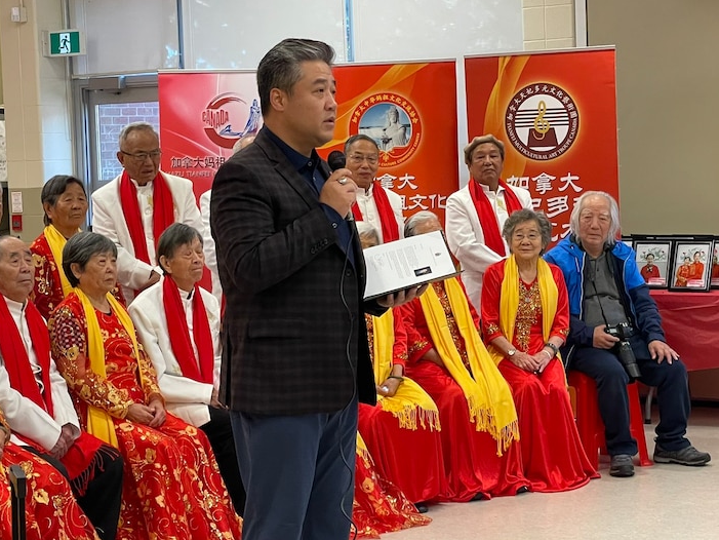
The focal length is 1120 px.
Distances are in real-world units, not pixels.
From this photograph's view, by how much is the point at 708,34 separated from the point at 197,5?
353cm

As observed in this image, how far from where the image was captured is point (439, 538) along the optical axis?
407cm

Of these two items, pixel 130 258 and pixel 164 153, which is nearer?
pixel 130 258

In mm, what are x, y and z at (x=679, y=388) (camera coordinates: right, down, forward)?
(1491, 552, 5236)

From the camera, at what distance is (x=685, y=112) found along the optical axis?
6503 millimetres

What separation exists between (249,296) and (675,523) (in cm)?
259

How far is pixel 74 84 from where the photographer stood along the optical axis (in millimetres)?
8382

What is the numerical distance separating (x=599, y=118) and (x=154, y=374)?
3.17 meters

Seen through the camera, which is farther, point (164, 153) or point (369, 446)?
point (164, 153)

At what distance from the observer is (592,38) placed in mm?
6662

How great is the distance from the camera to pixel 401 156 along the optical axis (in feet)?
21.0

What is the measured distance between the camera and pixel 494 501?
461 cm

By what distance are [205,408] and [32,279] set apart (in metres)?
0.79

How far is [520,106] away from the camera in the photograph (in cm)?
622

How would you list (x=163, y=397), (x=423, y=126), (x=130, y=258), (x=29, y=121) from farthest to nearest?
(x=29, y=121) > (x=423, y=126) > (x=130, y=258) > (x=163, y=397)

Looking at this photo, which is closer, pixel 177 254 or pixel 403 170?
pixel 177 254

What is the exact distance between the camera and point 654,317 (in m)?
5.40

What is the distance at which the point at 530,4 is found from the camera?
678cm

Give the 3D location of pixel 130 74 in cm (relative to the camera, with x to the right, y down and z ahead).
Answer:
(-167, -143, 820)

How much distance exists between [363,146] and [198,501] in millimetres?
2073

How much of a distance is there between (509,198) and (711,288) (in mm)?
1200

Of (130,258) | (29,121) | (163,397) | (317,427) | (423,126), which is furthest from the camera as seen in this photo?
(29,121)

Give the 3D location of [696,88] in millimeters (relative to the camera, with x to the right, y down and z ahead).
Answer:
(1935, -1038, 6458)
